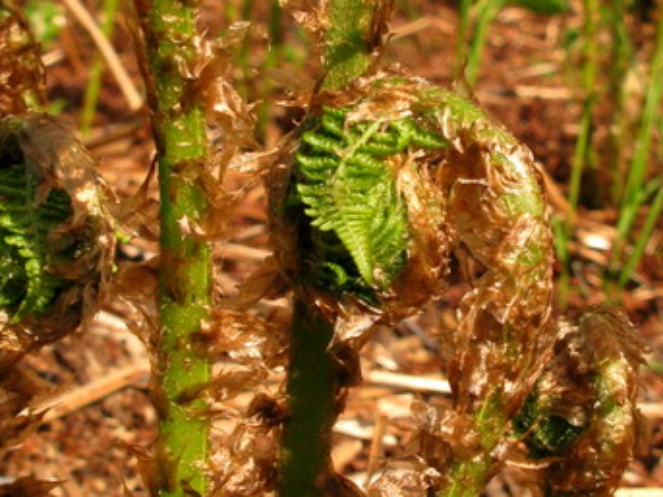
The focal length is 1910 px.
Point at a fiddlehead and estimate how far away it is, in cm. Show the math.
Position in the image: (426, 229)
Edges: (345, 97), (518, 407)
Apparent size = √((518 - 345)² + (407 - 97)²) = 355 px
Actual size ≈ 5.2 cm
Depth = focal length × actual size / apparent size = 1910 × 5.2 / 355 = 28.0 cm
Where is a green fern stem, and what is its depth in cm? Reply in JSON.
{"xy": [176, 468], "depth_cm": 29.0}
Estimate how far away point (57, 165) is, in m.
0.302
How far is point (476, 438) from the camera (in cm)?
29.5
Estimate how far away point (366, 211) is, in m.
0.273
